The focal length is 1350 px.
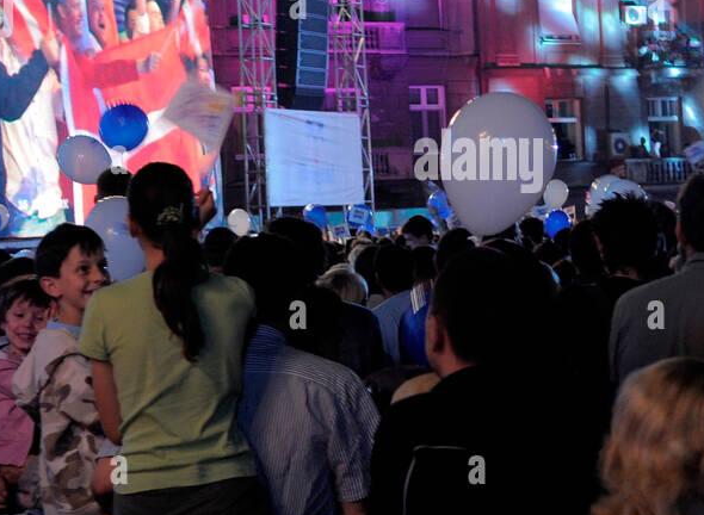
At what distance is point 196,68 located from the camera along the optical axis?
25.6 metres

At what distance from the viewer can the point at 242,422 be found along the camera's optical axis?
187 inches

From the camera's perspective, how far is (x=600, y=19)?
1438 inches

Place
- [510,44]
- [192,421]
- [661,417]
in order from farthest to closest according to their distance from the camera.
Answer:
1. [510,44]
2. [192,421]
3. [661,417]

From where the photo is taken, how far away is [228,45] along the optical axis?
31.8 meters

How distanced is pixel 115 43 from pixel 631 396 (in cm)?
2196

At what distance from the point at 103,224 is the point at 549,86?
29.0 meters

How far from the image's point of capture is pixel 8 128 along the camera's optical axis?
71.2ft

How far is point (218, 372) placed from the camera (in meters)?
4.48

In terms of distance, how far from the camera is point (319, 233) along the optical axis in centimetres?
685

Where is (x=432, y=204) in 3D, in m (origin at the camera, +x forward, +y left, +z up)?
(25.14, -1.51, 0.99)

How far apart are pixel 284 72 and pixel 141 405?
21106 mm

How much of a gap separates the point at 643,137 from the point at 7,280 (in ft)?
104

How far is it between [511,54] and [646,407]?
110 ft

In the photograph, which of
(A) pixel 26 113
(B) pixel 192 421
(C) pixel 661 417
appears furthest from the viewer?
(A) pixel 26 113

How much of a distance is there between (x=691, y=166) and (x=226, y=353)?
30.2 meters

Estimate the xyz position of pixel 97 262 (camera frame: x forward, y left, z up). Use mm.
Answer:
(5309, 975, -19)

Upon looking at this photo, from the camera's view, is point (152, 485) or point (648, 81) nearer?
point (152, 485)

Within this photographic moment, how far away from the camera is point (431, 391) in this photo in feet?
10.7

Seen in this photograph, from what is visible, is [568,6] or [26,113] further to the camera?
[568,6]

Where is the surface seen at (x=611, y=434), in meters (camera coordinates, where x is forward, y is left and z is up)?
(2.62, -0.51, -0.35)

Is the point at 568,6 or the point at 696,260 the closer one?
the point at 696,260

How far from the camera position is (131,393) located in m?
4.48
